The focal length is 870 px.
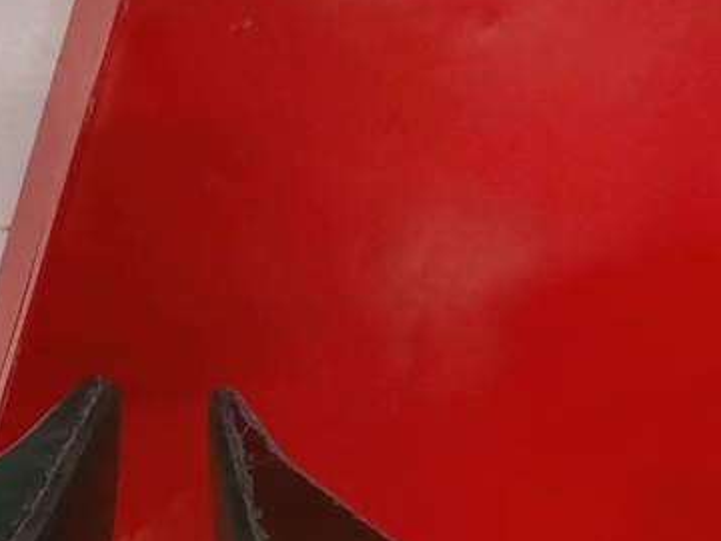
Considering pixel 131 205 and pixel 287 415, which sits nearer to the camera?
pixel 131 205

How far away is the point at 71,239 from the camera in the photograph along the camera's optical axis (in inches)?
5.68

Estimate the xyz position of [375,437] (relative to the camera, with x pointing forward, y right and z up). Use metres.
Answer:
(0.182, 0.002, -0.035)

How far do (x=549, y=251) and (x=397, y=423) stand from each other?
0.046 m

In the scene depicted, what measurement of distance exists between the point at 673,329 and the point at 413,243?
68 millimetres

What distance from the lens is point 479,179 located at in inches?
6.75

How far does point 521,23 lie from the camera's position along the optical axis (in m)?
0.164

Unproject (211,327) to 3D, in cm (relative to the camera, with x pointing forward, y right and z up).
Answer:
(16.0, -2.8, -1.1)

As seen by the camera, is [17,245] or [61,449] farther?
[17,245]

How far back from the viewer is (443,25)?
15.8cm

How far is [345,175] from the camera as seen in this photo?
0.160 meters

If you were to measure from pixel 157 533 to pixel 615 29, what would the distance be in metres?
0.130

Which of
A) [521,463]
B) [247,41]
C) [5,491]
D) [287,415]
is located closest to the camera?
[5,491]

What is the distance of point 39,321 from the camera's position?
0.481 ft

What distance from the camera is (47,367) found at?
150 millimetres

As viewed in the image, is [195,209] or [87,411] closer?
[87,411]

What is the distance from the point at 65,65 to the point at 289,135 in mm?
60

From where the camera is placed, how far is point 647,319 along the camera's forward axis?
199mm

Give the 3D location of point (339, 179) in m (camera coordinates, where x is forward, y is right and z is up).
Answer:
(0.160, -0.005, 0.016)

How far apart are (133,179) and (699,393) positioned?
0.139 m

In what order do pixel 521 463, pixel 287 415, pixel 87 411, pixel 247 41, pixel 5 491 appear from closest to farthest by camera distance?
pixel 5 491 → pixel 87 411 → pixel 247 41 → pixel 287 415 → pixel 521 463

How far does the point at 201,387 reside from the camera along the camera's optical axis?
0.163 meters
